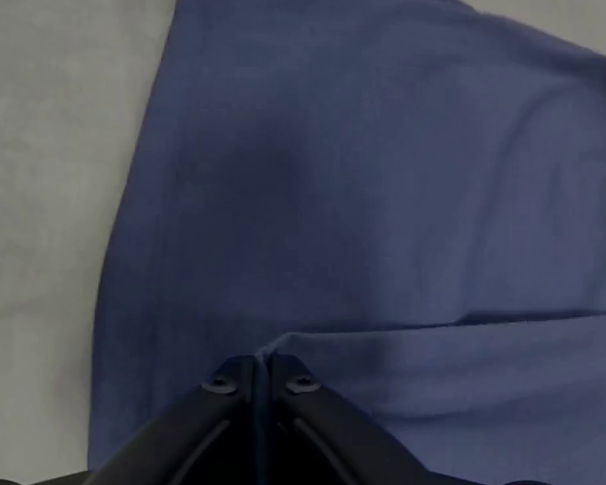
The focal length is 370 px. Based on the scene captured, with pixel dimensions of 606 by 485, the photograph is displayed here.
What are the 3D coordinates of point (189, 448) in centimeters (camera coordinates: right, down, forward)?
(-2.2, 4.3, 6.8)

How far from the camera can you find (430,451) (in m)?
0.120

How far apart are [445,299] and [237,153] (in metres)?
0.097

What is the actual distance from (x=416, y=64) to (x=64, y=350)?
20.4 cm

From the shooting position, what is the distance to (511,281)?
0.146 meters

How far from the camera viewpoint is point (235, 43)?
0.159 metres

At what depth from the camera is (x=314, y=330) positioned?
0.404ft

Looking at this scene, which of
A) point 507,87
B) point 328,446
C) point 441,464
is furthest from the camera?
point 507,87

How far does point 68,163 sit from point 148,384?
90 millimetres

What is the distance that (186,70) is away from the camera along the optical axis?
0.148m

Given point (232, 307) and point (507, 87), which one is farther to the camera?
point (507, 87)

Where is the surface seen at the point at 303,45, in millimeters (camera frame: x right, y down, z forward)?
(2, -96, 166)

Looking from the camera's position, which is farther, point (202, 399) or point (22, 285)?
point (22, 285)

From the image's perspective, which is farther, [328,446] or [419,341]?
[419,341]

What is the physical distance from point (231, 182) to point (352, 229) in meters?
0.048

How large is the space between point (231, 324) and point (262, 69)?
11.1 cm

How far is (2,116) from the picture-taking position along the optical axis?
0.125 m

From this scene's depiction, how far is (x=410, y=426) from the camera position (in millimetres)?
123

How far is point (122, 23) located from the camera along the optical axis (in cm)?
15.4

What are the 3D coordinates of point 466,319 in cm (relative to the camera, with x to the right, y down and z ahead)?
(6.3, 3.1, 13.7)

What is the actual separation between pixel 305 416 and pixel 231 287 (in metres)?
0.054

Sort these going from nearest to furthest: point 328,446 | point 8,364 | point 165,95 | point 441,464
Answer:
point 328,446 < point 8,364 < point 441,464 < point 165,95

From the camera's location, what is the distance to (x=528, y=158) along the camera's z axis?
0.567 feet
